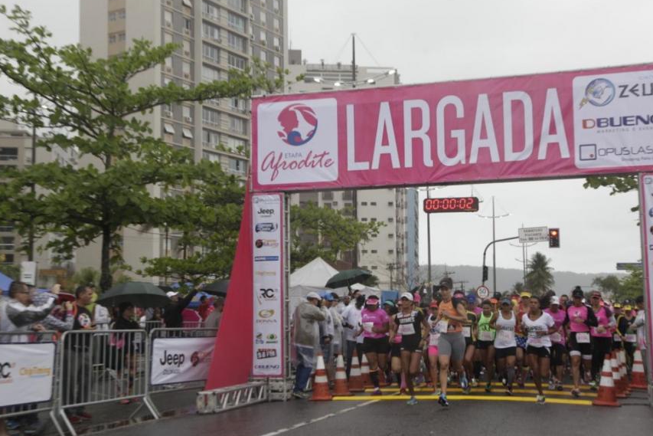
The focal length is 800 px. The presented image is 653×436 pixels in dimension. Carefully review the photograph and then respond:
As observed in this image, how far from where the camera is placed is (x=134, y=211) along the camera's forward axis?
17992 millimetres

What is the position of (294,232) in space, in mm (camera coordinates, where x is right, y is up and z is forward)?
(-1576, -713, 39340)

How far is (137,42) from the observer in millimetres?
19705

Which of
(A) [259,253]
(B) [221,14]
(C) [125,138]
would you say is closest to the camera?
(A) [259,253]

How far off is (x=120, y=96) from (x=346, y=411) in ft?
32.9

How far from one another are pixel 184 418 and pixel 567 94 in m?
8.34

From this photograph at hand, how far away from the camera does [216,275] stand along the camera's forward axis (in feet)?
118

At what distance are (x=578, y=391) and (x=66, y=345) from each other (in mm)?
8776

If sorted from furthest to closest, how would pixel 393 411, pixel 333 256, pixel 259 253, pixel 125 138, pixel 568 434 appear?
pixel 333 256 → pixel 125 138 → pixel 259 253 → pixel 393 411 → pixel 568 434

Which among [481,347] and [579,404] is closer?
[579,404]

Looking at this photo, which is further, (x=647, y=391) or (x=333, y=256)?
(x=333, y=256)

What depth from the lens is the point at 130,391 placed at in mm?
12525

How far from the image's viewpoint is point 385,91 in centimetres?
1471

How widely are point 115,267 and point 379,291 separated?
14.7 meters

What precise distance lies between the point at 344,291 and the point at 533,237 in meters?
16.6

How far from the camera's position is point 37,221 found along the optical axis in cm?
1739

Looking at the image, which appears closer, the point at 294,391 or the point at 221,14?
the point at 294,391

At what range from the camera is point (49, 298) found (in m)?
10.7

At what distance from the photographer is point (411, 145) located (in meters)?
14.5

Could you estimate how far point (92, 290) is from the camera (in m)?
13.5

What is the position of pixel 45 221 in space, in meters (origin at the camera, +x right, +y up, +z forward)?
(-6.09, -0.07, 17.45)

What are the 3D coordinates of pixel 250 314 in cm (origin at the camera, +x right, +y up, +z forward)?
(-142, -181, 1505)

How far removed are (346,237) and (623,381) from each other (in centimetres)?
2473
